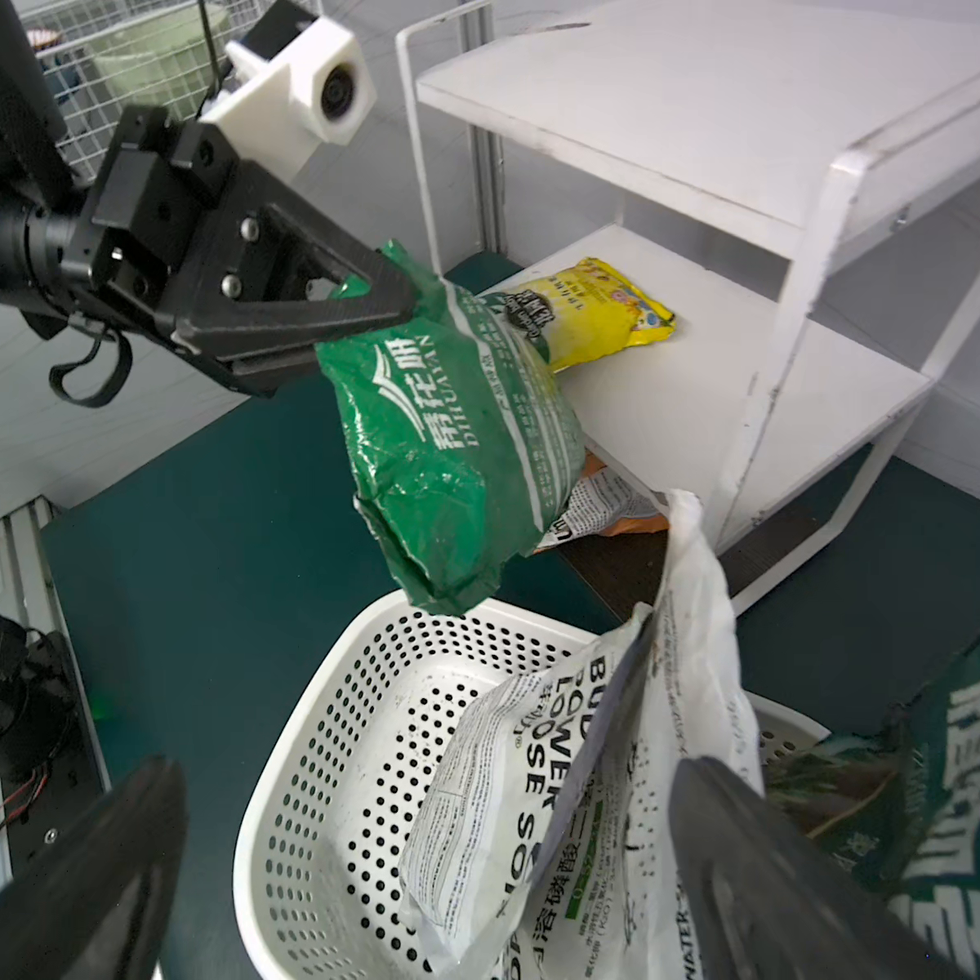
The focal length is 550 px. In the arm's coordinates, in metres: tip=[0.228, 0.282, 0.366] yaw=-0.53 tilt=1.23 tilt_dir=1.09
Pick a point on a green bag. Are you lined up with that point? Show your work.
Green bag: at (458, 420)
Spot straight below the gripper: (482, 955)
Gap right in the image ≈ 0.011 m, after correcting for the viewing angle (in raw pixels, the point is left of the landing spot)
Gap up in the image ≈ 0.124 m
Image right, in the arm's axes = (cos(yaw), sin(yaw)) = (cos(-0.53), sin(-0.53)) = (0.863, -0.506)
Image up, in the arm's axes = (-sin(yaw), cos(yaw)) = (0.506, 0.863)
Move = gap right * image right + gap up * image up = 0.011 * (0.863, -0.506) + 0.124 * (0.506, 0.863) = (0.072, 0.101) m
Goal = tip + move = (0.228, 0.282) + (0.072, 0.101) = (0.300, 0.383) m
Length of the move = sqrt(0.072^2 + 0.101^2) = 0.124 m
Lined up (within 0.02 m)? 0.124 >= 0.02, so no
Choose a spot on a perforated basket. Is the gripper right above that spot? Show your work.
Perforated basket: at (409, 665)
Spot straight below the gripper: (482, 955)
Gap right in the image ≈ -0.052 m
Gap up in the image ≈ 0.191 m
Image right, in the arm's axes = (cos(yaw), sin(yaw)) = (cos(-0.53), sin(-0.53)) = (0.863, -0.506)
Image up, in the arm's axes = (-sin(yaw), cos(yaw)) = (0.506, 0.863)
Move = gap right * image right + gap up * image up = -0.052 * (0.863, -0.506) + 0.191 * (0.506, 0.863) = (0.052, 0.191) m
Goal = tip + move = (0.228, 0.282) + (0.052, 0.191) = (0.280, 0.473) m
Length of the move = sqrt(0.052^2 + 0.191^2) = 0.198 m
Lined up (within 0.02 m)? 0.198 >= 0.02, so no
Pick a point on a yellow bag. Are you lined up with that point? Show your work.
Yellow bag: at (583, 314)
Spot straight below the gripper: (482, 955)
Gap right in the image ≈ 0.108 m
Gap up in the image ≈ 0.345 m
Image right, in the arm's axes = (cos(yaw), sin(yaw)) = (cos(-0.53), sin(-0.53)) = (0.863, -0.506)
Image up, in the arm's axes = (-sin(yaw), cos(yaw)) = (0.506, 0.863)
Move = gap right * image right + gap up * image up = 0.108 * (0.863, -0.506) + 0.345 * (0.506, 0.863) = (0.268, 0.243) m
Goal = tip + move = (0.228, 0.282) + (0.268, 0.243) = (0.496, 0.525) m
Length of the move = sqrt(0.268^2 + 0.243^2) = 0.362 m
Lined up (within 0.02 m)? 0.362 >= 0.02, so no
